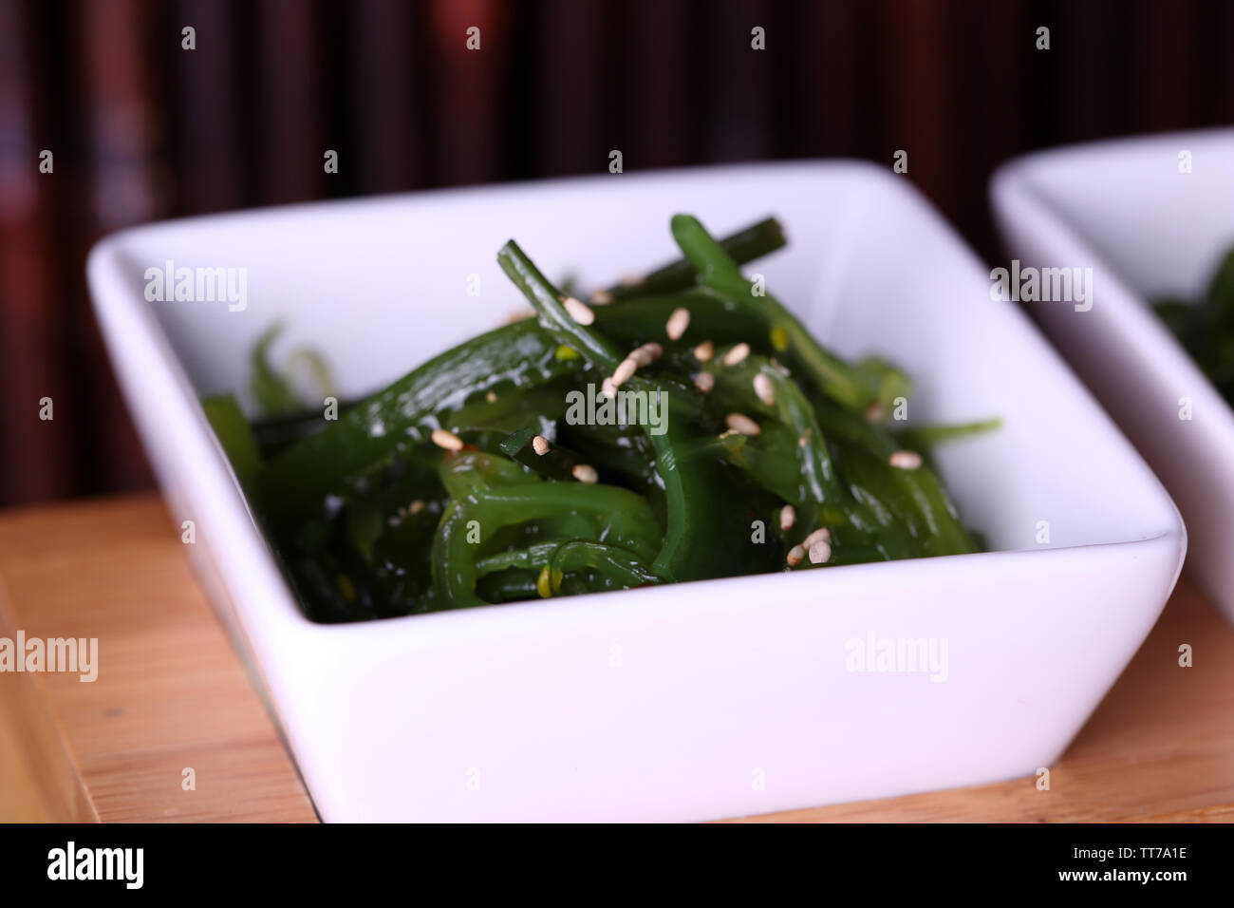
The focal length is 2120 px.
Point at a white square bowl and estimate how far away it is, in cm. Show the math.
Pixel: (682, 644)
Opposite edges: (140, 428), (1155, 607)
Apparent size = sqrt((1155 - 140)**2 + (607 - 428)**2) = 1031 px
Actual size ~ 10.9 cm
Distance from the camera = focal length * actual size / apparent size = 2120 * 10.9 / 1031 = 22.4 cm
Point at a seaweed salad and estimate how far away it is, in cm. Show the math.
Pixel: (599, 450)
Opposite edges: (247, 493), (987, 425)
Apparent size = sqrt((987 - 247)**2 + (493 - 425)**2) = 743 px
Actual size ~ 8.6 cm
Distance from the camera = focal length * actual size / apparent size = 2120 * 8.6 / 743 = 24.5 cm
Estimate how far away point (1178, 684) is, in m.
0.254
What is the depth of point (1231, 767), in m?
0.239
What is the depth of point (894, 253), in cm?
29.4
